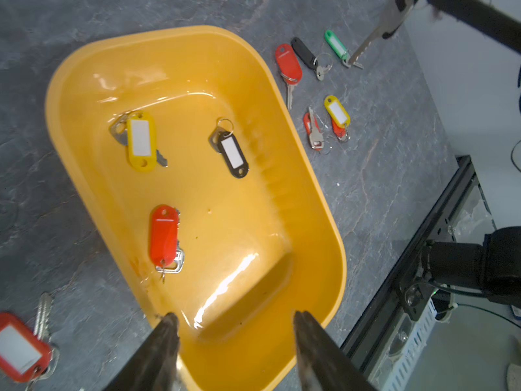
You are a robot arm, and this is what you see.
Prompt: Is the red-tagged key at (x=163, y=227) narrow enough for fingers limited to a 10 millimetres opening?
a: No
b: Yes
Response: a

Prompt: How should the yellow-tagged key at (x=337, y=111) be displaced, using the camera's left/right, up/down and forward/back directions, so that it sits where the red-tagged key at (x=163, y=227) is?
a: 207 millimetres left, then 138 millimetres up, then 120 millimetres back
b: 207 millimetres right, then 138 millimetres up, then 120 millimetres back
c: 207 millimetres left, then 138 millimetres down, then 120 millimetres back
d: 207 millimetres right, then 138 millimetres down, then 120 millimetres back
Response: c

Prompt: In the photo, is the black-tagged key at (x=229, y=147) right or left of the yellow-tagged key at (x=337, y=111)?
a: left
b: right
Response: a

